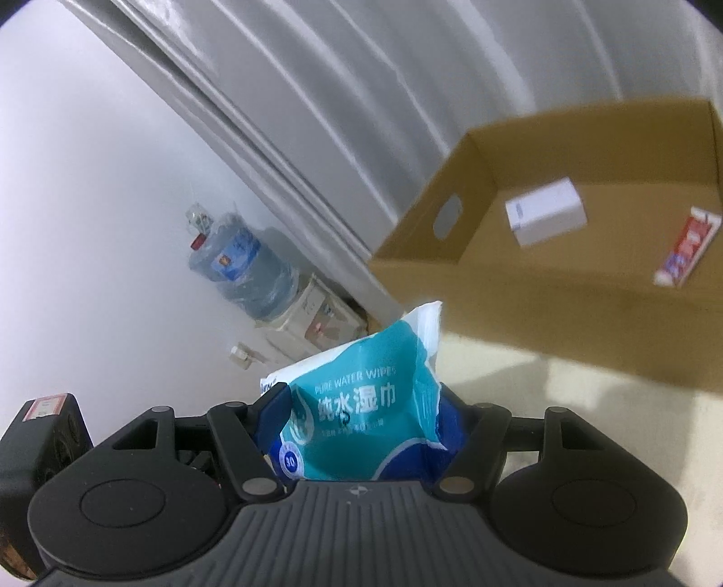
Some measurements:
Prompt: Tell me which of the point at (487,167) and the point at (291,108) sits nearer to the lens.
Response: point at (487,167)

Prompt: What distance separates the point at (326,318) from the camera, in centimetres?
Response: 125.5

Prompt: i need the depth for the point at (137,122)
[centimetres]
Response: 85.2

